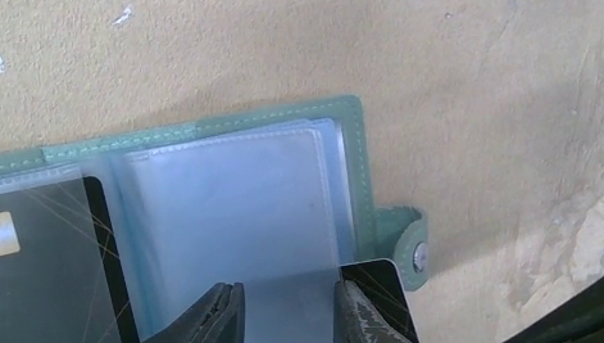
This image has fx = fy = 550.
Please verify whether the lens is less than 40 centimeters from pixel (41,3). yes
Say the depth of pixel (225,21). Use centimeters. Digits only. 17.3
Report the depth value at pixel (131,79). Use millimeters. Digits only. 163
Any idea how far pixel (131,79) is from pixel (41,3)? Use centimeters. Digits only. 3.0
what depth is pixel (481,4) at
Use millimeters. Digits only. 215
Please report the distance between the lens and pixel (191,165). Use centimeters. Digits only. 15.7
